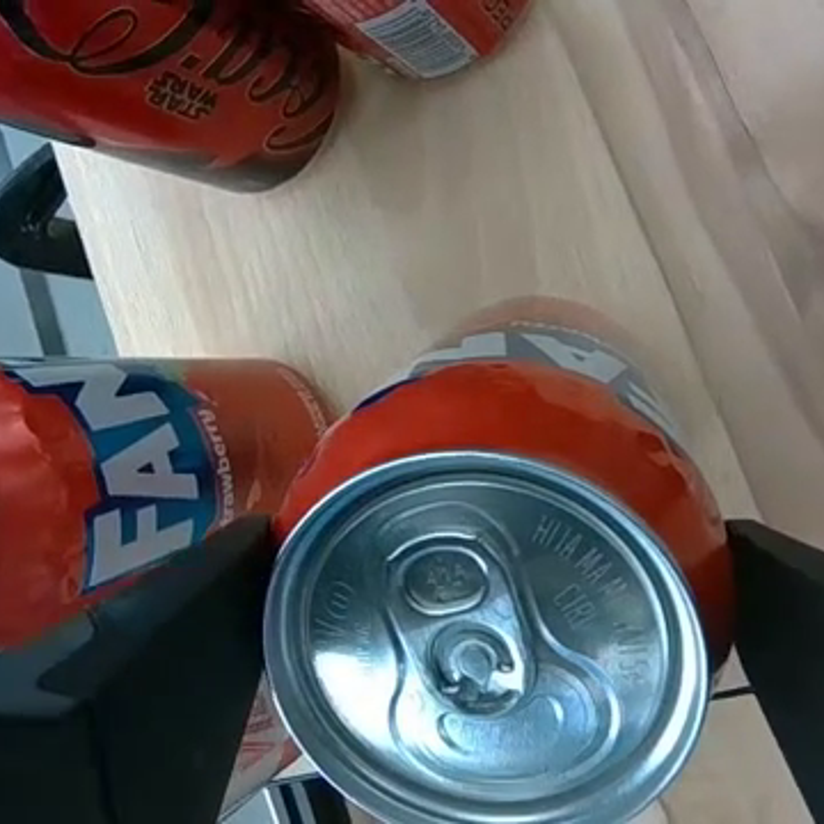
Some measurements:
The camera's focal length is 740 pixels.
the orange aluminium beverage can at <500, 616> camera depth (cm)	9
